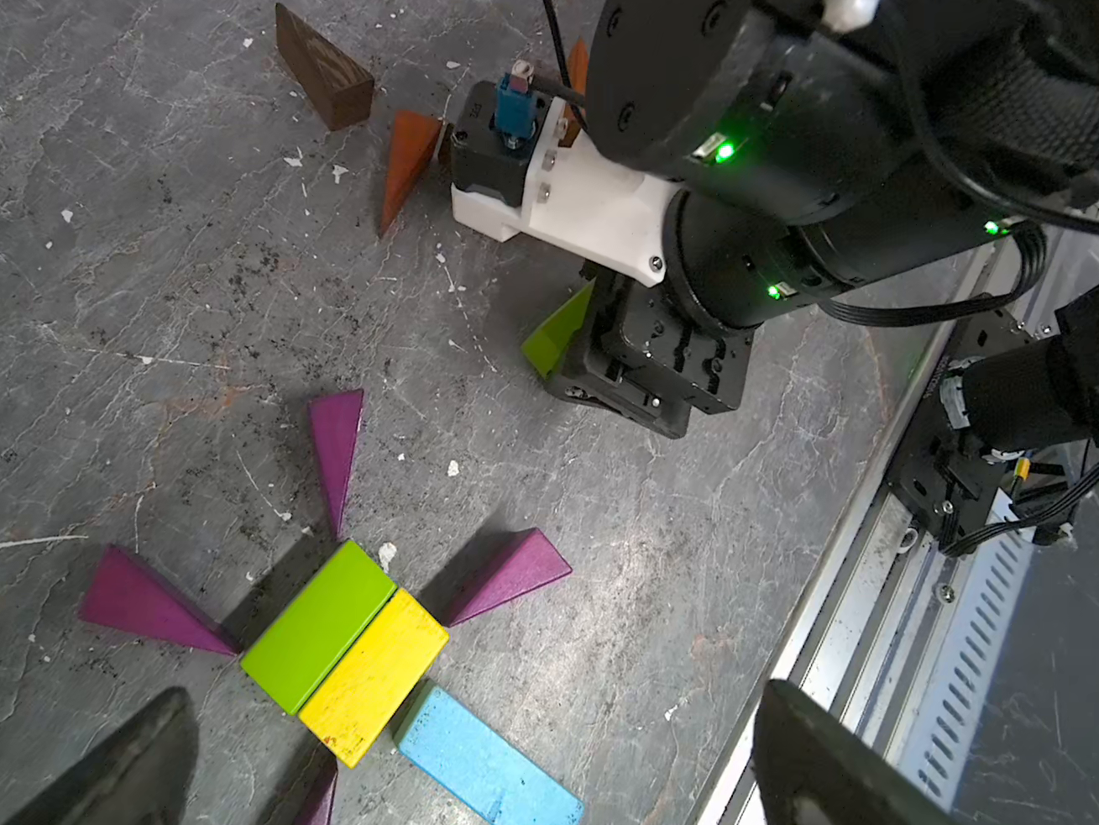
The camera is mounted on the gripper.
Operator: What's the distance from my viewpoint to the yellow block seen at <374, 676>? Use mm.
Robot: Roughly 226 millimeters
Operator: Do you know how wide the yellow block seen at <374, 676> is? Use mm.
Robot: Roughly 29 millimeters
